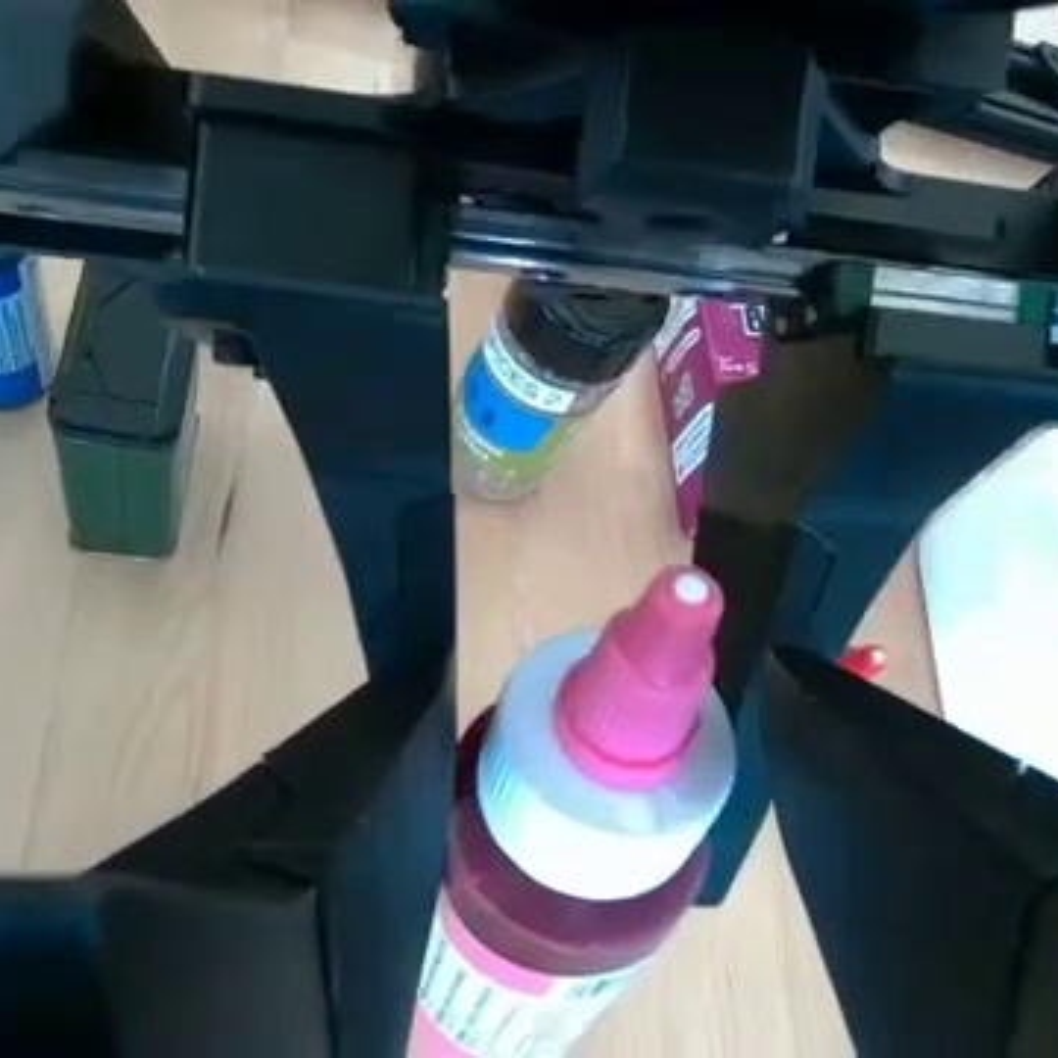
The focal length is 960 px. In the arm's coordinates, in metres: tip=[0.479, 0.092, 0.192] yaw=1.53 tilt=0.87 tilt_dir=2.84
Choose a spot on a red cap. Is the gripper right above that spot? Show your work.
Red cap: at (636, 686)
Where the gripper would land: (624, 686)
Error right in the picture ~ -0.005 m
Error up in the picture ~ -0.005 m
Picture right, in the arm's axes = (cos(yaw), sin(yaw)) = (cos(1.53), sin(1.53)) = (0.041, 0.999)
Picture up, in the arm's axes = (-sin(yaw), cos(yaw)) = (-0.999, 0.041)
Move = error right * picture right + error up * picture up = -0.005 * (0.041, 0.999) + (-0.005) * (-0.999, 0.041) = (0.005, -0.005) m
New position = tip + move = (0.479, 0.092) + (0.005, -0.005) = (0.484, 0.087) m
Length of the move = sqrt(0.005**2 + (-0.005)**2) = 0.007 m
Lined up (within 0.02 m)? 0.007 < 0.02, so yes
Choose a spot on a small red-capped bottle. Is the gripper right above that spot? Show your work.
Small red-capped bottle: at (598, 759)
Where the gripper would land: (624, 686)
Error right in the picture ~ -0.007 m
Error up in the picture ~ -0.010 m
Picture right, in the arm's axes = (cos(yaw), sin(yaw)) = (cos(1.53), sin(1.53)) = (0.041, 0.999)
Picture up, in the arm's axes = (-sin(yaw), cos(yaw)) = (-0.999, 0.041)
Move = error right * picture right + error up * picture up = -0.007 * (0.041, 0.999) + (-0.010) * (-0.999, 0.041) = (0.010, -0.007) m
New position = tip + move = (0.479, 0.092) + (0.010, -0.007) = (0.489, 0.085) m
Length of the move = sqrt(0.010**2 + (-0.007)**2) = 0.012 m
Lined up (within 0.02 m)? 0.012 < 0.02, so yes
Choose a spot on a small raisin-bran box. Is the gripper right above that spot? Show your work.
Small raisin-bran box: at (706, 342)
Where the gripper would land: (624, 686)
Error right in the picture ~ 0.108 m
Error up in the picture ~ 0.193 m
Picture right, in the arm's axes = (cos(yaw), sin(yaw)) = (cos(1.53), sin(1.53)) = (0.041, 0.999)
Picture up, in the arm's axes = (-sin(yaw), cos(yaw)) = (-0.999, 0.041)
Move = error right * picture right + error up * picture up = 0.108 * (0.041, 0.999) + 0.193 * (-0.999, 0.041) = (-0.188, 0.116) m
New position = tip + move = (0.479, 0.092) + (-0.188, 0.116) = (0.291, 0.208) m
Length of the move = sqrt((-0.188)**2 + 0.116**2) = 0.221 m
Lined up (within 0.02 m)? 0.221 >= 0.02, so no
